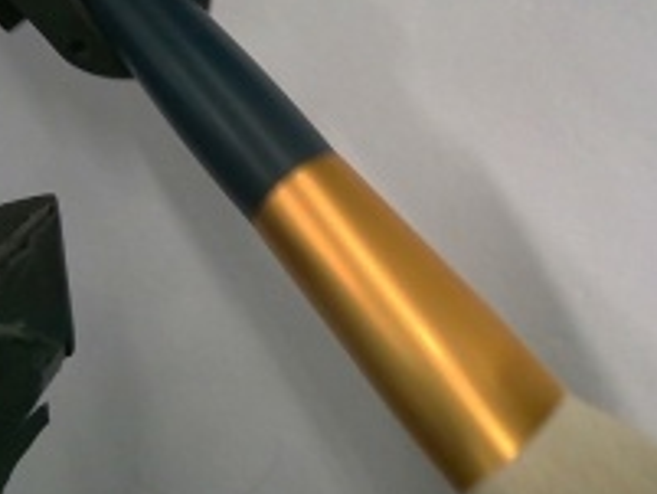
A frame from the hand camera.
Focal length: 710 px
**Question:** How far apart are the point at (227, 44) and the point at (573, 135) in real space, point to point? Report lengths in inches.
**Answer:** 3.3 inches.

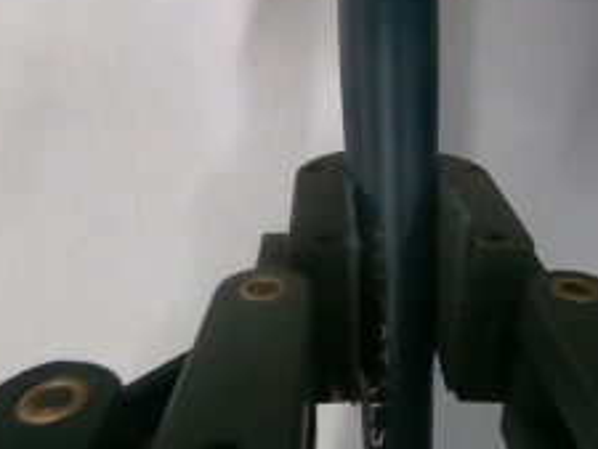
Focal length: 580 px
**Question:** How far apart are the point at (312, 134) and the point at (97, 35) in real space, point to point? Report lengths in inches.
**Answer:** 2.6 inches.

